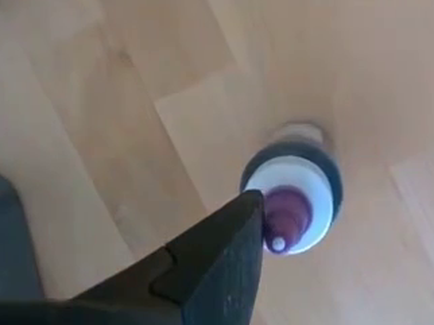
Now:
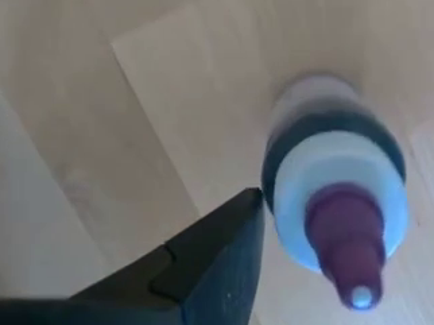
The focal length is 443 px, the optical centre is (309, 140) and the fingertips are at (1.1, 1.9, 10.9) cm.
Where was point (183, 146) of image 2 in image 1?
[207, 181]
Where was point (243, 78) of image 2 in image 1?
[252, 125]
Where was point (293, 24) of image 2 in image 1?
[290, 82]
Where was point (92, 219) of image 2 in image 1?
[136, 245]
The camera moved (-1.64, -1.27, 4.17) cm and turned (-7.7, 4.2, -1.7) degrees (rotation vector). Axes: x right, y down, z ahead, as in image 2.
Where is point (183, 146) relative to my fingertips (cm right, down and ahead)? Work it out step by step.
Same point in image 1: (207, 181)
Lens distortion: small
With the camera's turn undone = (207, 181) rotated by (7.7, -4.2, 1.7) degrees = (172, 118)
Shift in y = 118 - 146 = -28 px
Pixels from centre = 118 - 140 = -22 px
Depth = (focal length * move down - pixels from centre * move ahead) / shift = (443 * (-1.27) - (-22) * 4.17) / (-28) = (-562.61 - (-91.74)) / (-28) = -470.87 / (-28) = 16.8 cm
Right of the camera = (x - centre x) * depth / focal length = (183 - 309) * 16.8 / 443 = -4.8 cm
Down from the camera = (y - centre y) * depth / focal length = (146 - 140) * 16.8 / 443 = 0.2 cm
From the fingertips = (right, down, depth) - fingertips = (-4.8, 0.2, 16.8) - (1.1, 1.9, 10.9) = (-5.9, -1.7, 5.9) cm
Between the fingers? no
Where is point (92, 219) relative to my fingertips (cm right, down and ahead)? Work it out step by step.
Same point in image 1: (136, 245)
Lens distortion: small
With the camera's turn undone = (136, 245) rotated by (7.7, -4.2, 1.7) degrees = (99, 180)
Shift in y = 180 - 219 = -39 px
Pixels from centre = 180 - 140 = 40 px
Depth = (focal length * move down - pixels from centre * move ahead) / shift = (443 * (-1.27) - 40 * 4.17) / (-39) = (-562.61 - 166.8) / (-39) = -729.41 / (-39) = 18.7 cm
Right of the camera = (x - centre x) * depth / focal length = (92 - 309) * 18.7 / 443 = -9.2 cm
Down from the camera = (y - centre y) * depth / focal length = (219 - 140) * 18.7 / 443 = 3.3 cm
From the fingertips = (right, down, depth) - fingertips = (-9.2, 3.3, 18.7) - (1.1, 1.9, 10.9) = (-10.3, 1.4, 7.8) cm
Between the fingers? no
